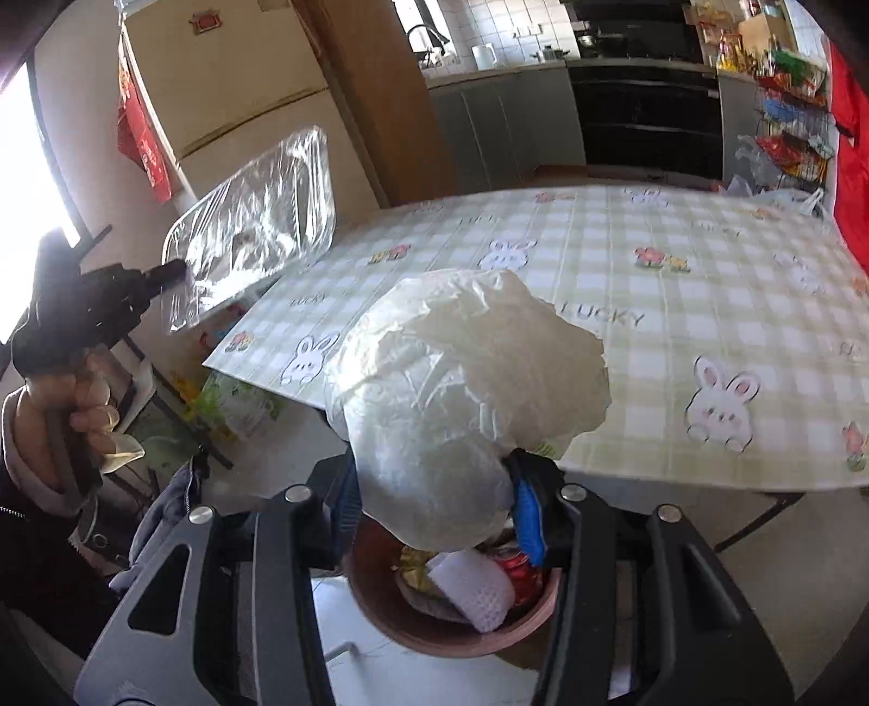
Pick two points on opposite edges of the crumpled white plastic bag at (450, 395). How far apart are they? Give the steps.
True size: about 6.8 cm
Opposite edges: (364, 314), (509, 451)
Size in pixels = sqrt((509 - 364)^2 + (451 - 314)^2) = 199 px
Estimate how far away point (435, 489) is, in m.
0.097
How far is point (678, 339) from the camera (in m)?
0.265
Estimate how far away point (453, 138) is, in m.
1.209
